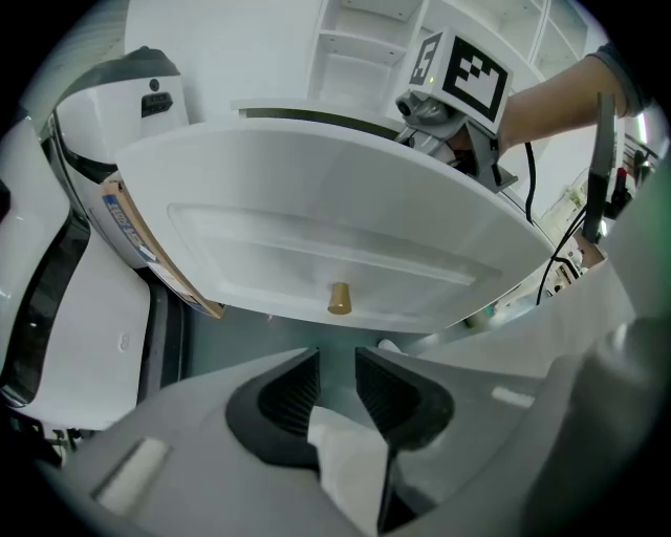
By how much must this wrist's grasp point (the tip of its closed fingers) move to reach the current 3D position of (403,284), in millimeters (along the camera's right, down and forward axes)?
(47, -42, 18)

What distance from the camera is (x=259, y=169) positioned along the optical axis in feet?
0.20

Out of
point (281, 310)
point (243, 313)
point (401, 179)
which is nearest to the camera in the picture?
point (401, 179)

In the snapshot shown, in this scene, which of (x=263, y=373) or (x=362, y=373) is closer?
(x=263, y=373)

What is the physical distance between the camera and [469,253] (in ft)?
0.30

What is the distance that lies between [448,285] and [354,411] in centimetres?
78.4

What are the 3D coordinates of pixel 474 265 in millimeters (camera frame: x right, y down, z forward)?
(109, -4, 104)

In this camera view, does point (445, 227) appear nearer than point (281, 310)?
Yes

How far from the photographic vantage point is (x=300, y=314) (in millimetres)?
193

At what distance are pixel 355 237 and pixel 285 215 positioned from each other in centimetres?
4.3

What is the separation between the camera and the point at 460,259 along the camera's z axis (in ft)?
0.33

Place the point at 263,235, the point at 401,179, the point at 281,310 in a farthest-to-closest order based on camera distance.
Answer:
the point at 281,310 → the point at 263,235 → the point at 401,179

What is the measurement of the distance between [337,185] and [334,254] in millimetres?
48

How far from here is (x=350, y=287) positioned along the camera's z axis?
0.450 feet

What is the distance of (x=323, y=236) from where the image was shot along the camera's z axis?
9.6cm

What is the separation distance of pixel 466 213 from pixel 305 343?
0.74 meters

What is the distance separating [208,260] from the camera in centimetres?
12.1

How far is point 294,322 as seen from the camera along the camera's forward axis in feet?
2.31

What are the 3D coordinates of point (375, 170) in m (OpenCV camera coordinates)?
(0.016, -0.043, 0.061)

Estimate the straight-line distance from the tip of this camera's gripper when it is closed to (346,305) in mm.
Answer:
28

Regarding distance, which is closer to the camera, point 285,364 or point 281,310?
point 285,364

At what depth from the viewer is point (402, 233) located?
0.09 meters

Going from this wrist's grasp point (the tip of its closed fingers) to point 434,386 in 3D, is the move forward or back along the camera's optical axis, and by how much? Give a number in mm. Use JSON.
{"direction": "back", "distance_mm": 58}

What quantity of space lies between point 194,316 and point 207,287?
75.4cm

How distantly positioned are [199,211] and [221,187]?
0.106ft

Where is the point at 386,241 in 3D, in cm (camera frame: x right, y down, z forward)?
(3.0, -1.8, 9.5)

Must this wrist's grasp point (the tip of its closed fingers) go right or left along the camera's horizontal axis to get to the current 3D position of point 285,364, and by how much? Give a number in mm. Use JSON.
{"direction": "left", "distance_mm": 38}
